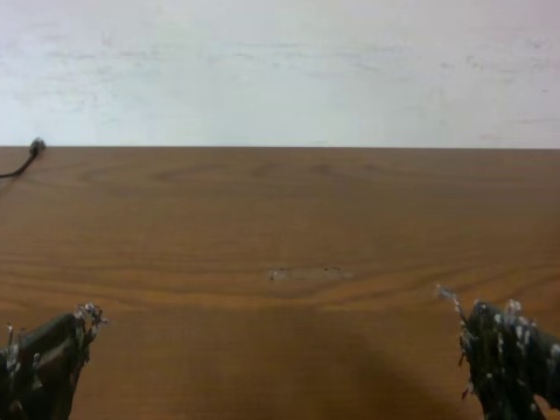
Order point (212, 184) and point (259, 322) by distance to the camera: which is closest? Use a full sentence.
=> Out of point (212, 184) and point (259, 322), closest to the camera is point (259, 322).
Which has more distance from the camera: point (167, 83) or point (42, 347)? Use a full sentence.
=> Of point (42, 347) and point (167, 83), the one farther from the camera is point (167, 83).
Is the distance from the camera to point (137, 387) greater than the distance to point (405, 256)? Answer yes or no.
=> No
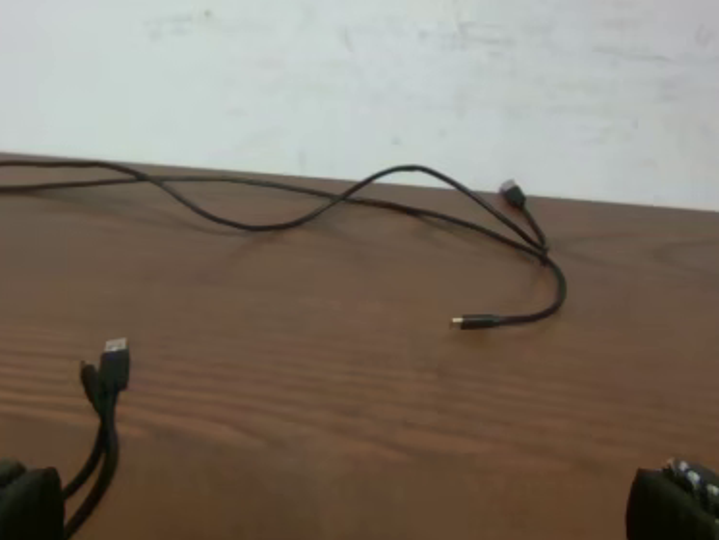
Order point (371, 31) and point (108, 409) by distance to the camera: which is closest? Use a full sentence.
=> Out of point (371, 31) and point (108, 409), closest to the camera is point (108, 409).
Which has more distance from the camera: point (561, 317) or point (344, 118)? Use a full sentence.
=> Of point (344, 118) and point (561, 317), the one farther from the camera is point (344, 118).
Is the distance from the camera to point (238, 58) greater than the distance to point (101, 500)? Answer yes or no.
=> Yes
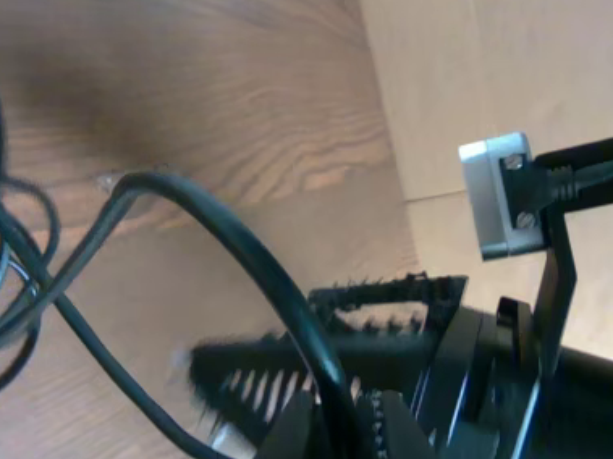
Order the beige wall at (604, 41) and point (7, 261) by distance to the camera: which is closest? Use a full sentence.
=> Out of the beige wall at (604, 41) and point (7, 261), closest to the camera is point (7, 261).
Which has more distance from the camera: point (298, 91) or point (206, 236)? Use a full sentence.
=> Of point (206, 236) and point (298, 91), the one farther from the camera is point (298, 91).
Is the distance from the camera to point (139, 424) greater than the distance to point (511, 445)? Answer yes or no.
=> Yes
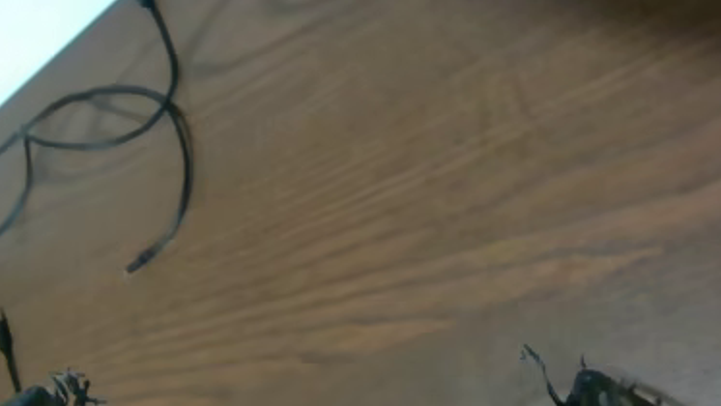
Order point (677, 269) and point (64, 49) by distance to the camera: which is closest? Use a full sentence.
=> Out of point (677, 269) and point (64, 49), closest to the camera is point (677, 269).
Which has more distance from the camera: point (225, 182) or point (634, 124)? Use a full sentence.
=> Of point (634, 124) and point (225, 182), the one farther from the camera is point (225, 182).
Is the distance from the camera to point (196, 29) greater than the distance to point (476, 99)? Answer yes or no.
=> Yes
